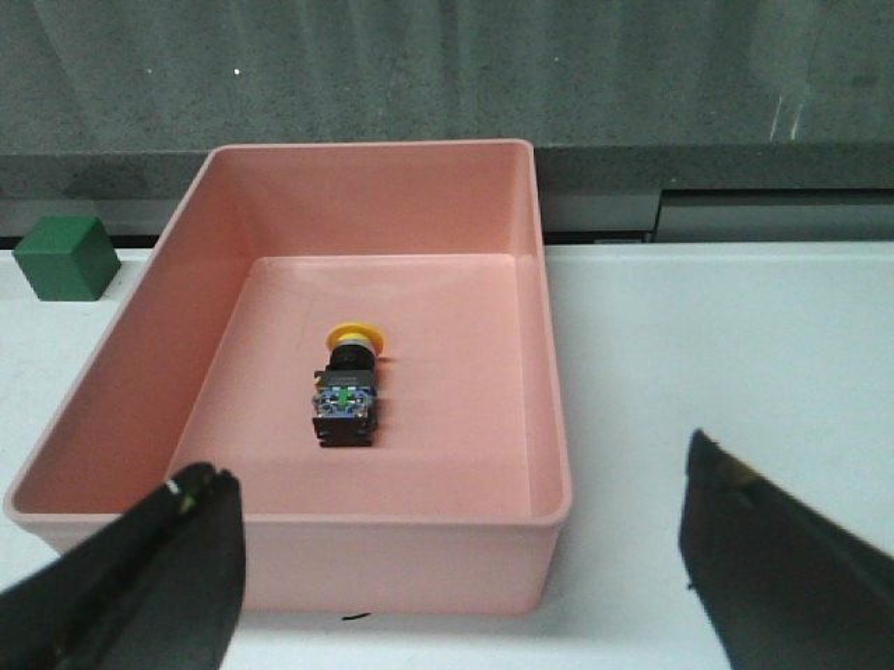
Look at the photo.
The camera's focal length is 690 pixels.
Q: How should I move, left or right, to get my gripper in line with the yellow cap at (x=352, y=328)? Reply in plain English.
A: The yellow cap at (x=352, y=328) lies to the gripper's left.
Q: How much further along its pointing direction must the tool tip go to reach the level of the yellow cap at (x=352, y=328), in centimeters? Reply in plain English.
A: Projected onto the approach axis, the distance from the fingertips to the yellow cap at (x=352, y=328) comes to 32.8 centimeters.
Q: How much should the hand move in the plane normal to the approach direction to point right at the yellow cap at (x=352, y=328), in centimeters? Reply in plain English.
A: To line the gripper up with the yellow cap at (x=352, y=328) in its own frame, it should move 6.5 centimeters left and 9.6 centimeters down.
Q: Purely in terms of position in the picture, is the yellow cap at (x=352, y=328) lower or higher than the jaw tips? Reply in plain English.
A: In the picture, the yellow cap at (x=352, y=328) appears higher than the jaw tips.
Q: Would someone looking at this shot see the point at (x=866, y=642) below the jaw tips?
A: Yes.
